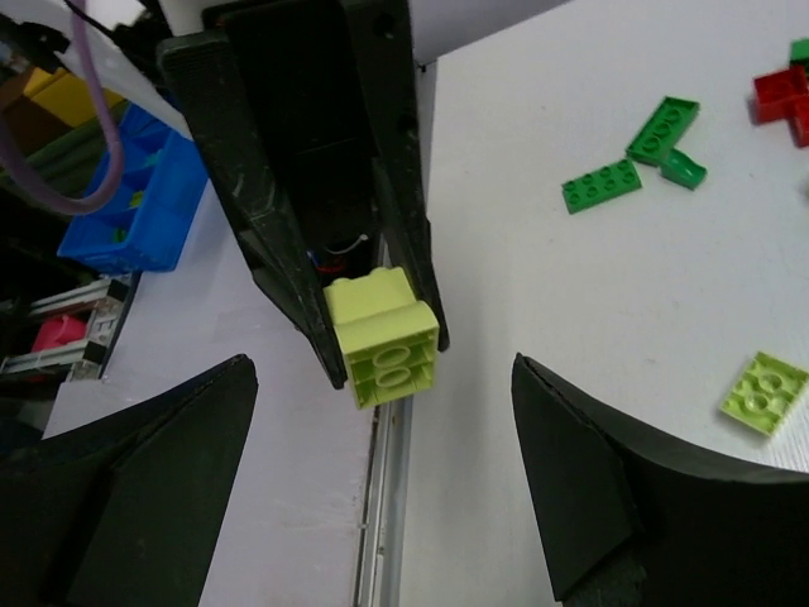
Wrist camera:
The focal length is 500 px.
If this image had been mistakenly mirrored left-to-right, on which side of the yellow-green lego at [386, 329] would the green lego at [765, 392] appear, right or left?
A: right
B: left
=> B
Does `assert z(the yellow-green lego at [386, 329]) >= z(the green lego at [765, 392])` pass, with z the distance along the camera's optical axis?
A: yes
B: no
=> B
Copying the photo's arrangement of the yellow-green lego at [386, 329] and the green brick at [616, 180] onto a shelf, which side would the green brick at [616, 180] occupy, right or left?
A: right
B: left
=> A
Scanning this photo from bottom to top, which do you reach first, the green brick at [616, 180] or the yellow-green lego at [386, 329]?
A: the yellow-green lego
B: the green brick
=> A
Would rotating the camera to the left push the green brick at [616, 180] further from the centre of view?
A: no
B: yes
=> B
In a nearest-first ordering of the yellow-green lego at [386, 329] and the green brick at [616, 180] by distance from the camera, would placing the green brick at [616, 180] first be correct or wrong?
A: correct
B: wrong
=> B
